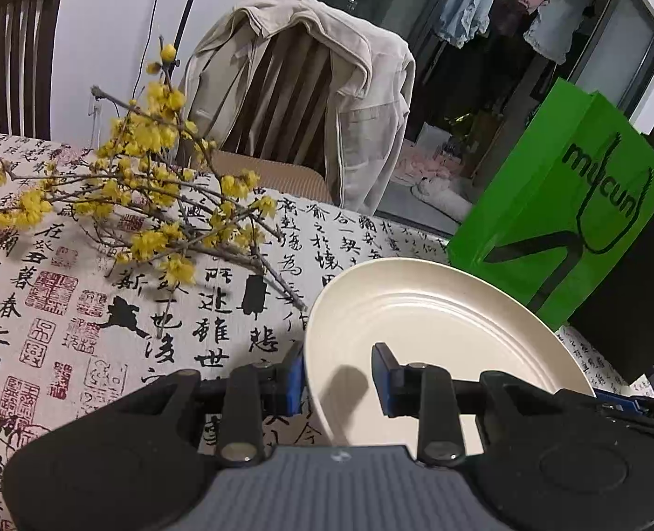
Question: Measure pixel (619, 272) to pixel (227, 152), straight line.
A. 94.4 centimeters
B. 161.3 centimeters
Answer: A

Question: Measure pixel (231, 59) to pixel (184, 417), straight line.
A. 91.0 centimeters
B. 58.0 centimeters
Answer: A

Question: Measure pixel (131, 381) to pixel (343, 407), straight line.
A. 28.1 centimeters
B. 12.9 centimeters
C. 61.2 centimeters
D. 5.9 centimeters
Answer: B

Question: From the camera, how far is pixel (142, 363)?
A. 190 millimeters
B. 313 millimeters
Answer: A

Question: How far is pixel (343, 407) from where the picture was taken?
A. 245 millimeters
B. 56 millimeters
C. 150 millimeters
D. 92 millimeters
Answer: C

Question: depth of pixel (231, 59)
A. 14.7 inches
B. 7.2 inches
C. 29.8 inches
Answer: C

